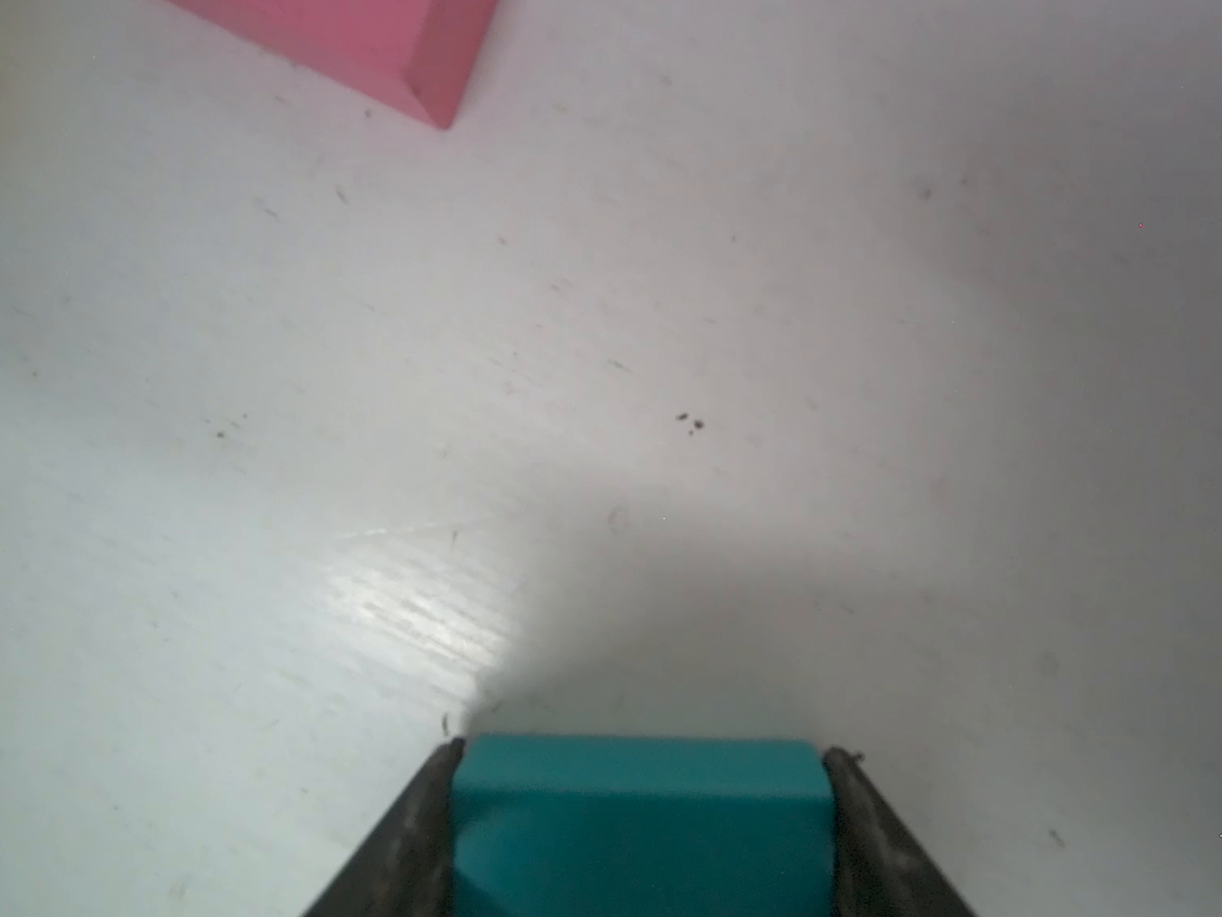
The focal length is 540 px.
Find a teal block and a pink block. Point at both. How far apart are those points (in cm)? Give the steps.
Teal block: pixel (629, 845), depth ≈ 7.8 cm
Pink block: pixel (394, 41), depth ≈ 7.2 cm
Offset in the image plane ≈ 10.9 cm
Depth offset = 7.8 - 7.2 = 0.6 cm
Total distance = sqrt(offset in the image plane^2 + depth offset^2) = sqrt(10.9^2 + 0.6^2) = 10.9 cm
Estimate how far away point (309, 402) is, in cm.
8.9
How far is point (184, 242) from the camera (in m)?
0.086
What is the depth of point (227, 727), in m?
0.095
